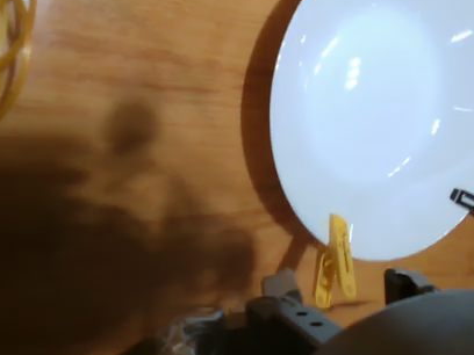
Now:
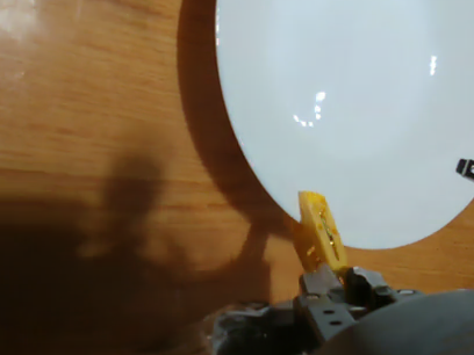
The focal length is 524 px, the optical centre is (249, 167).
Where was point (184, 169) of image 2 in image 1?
[237, 202]
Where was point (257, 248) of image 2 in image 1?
[296, 252]
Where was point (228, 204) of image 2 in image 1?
[273, 222]
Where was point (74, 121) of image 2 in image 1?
[156, 181]
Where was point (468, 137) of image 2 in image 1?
[466, 146]
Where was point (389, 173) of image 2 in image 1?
[400, 183]
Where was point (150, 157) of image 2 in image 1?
[211, 197]
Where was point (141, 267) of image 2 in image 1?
[210, 277]
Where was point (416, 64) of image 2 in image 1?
[420, 89]
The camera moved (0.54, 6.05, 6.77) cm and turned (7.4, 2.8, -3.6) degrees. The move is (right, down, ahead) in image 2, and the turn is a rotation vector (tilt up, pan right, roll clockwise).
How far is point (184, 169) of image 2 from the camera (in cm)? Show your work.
In image 1: (237, 202)
Lens distortion: small
Without the rotation = (237, 202) rotated by (-7.4, -2.8, 3.6) degrees = (207, 269)
Disparity in y = 269 − 169 = 100 px
Pixels from centre = 269 − 167 = 102 px
Depth = (focal length × move down − pixels from centre × move ahead) / disparity = (524 × 6.05 − 102 × 6.77) / 100 = (3170.2 − 690.54) / 100 = 2479.66 / 100 = 24.8 cm
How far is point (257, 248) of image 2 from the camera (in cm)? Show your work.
In image 1: (296, 252)
Lens distortion: small
Without the rotation = (296, 252) rotated by (-7.4, -2.8, 3.6) degrees = (264, 325)
Disparity in y = 325 − 248 = 77 px
Pixels from centre = 325 − 167 = 158 px
Depth = (focal length × move down − pixels from centre × move ahead) / disparity = (524 × 6.05 − 158 × 6.77) / 77 = (3170.2 − 1069.66) / 77 = 2100.54 / 77 = 27.3 cm
